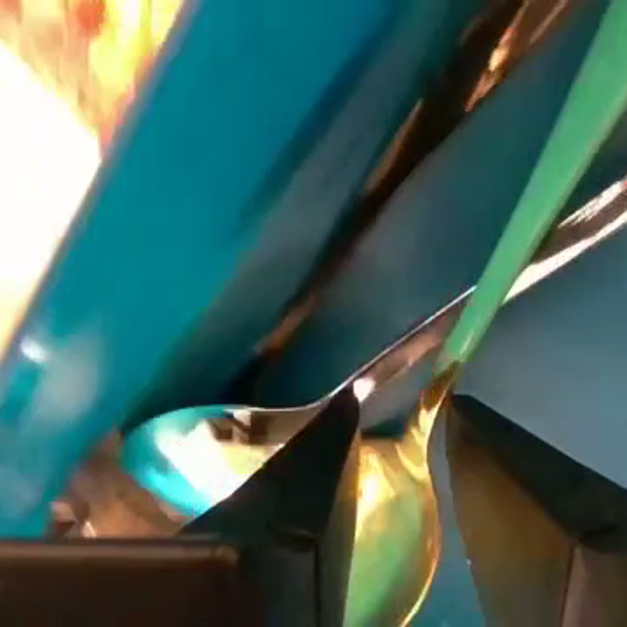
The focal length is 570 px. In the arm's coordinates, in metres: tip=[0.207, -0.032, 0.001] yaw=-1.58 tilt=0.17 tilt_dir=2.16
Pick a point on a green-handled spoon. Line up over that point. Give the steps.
Green-handled spoon: pixel (556, 166)
Going straight down, the gripper lands at: (410, 373)
Error right in the picture ~ 0.026 m
Error up in the picture ~ 0.045 m
Picture right, in the arm's axes = (cos(yaw), sin(yaw)) = (cos(-1.58), sin(-1.58)) = (-0.009, -1.000)
Picture up, in the arm's axes = (-sin(yaw), cos(yaw)) = (1.000, -0.009)
Move = error right * picture right + error up * picture up = 0.026 * (-0.009, -1.000) + 0.045 * (1.000, -0.009) = (0.045, -0.026) m
Target = tip + move = (0.207, -0.032) + (0.045, -0.026) = (0.252, -0.058) m
Distance to move = sqrt(0.045**2 + (-0.026)**2) = 0.052 m
Lined up before the move (within 0.02 m)? 0.052 >= 0.02, so no
